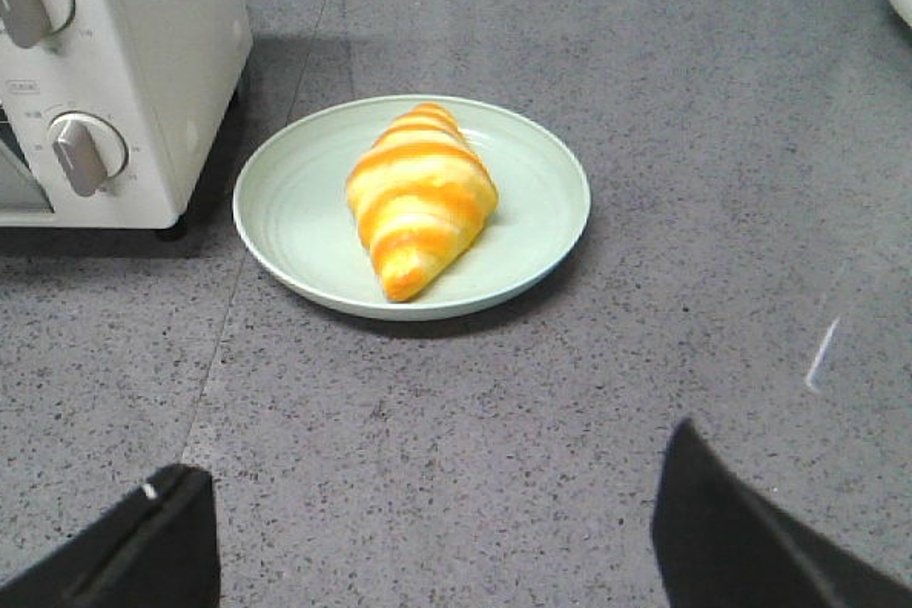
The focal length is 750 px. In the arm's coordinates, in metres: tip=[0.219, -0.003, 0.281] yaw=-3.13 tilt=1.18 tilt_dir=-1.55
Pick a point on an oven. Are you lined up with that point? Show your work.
Oven: pixel (85, 71)
Going straight down, the gripper lands: below the picture
Error right in the picture ≈ -0.149 m
Error up in the picture ≈ 0.250 m
Picture right, in the arm's axes = (cos(yaw), sin(yaw)) = (cos(-3.13), sin(-3.13)) = (-1.000, -0.012)
Picture up, in the arm's axes = (-sin(yaw), cos(yaw)) = (0.012, -1.000)
Move = error right · picture right + error up · picture up = -0.149 · (-1.000, -0.012) + 0.250 · (0.012, -1.000) = (0.152, -0.248) m
Goal = tip + move = (0.219, -0.003) + (0.152, -0.248) = (0.371, -0.251) m
Distance to move = √(0.152² + (-0.248)²) = 0.291 m
Lined up (within 0.02 m)? 0.291 ≥ 0.02, so no
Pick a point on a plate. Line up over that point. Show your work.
Plate: pixel (292, 215)
Going straight down, the gripper lands: below the picture
Error right in the picture ≈ -0.082 m
Error up in the picture ≈ 0.294 m
Picture right, in the arm's axes = (cos(yaw), sin(yaw)) = (cos(-3.13), sin(-3.13)) = (-1.000, -0.012)
Picture up, in the arm's axes = (-sin(yaw), cos(yaw)) = (0.012, -1.000)
Move = error right · picture right + error up · picture up = -0.082 · (-1.000, -0.012) + 0.294 · (0.012, -1.000) = (0.086, -0.293) m
Goal = tip + move = (0.219, -0.003) + (0.086, -0.293) = (0.305, -0.296) m
Distance to move = √(0.086² + (-0.293)²) = 0.305 m
Lined up to begin with (within 0.02 m)? 0.305 ≥ 0.02, so no
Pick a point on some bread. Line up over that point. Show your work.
Bread: pixel (422, 194)
Going straight down, the gripper lands: below the picture
Error right in the picture ≈ -0.005 m
Error up in the picture ≈ 0.260 m
Picture right, in the arm's axes = (cos(yaw), sin(yaw)) = (cos(-3.13), sin(-3.13)) = (-1.000, -0.012)
Picture up, in the arm's axes = (-sin(yaw), cos(yaw)) = (0.012, -1.000)
Move = error right · picture right + error up · picture up = -0.005 · (-1.000, -0.012) + 0.260 · (0.012, -1.000) = (0.008, -0.260) m
Goal = tip + move = (0.219, -0.003) + (0.008, -0.260) = (0.227, -0.263) m
Distance to move = √(0.008² + (-0.260)²) = 0.260 m
Lined up to begin with (within 0.02 m)? 0.260 ≥ 0.02, so no
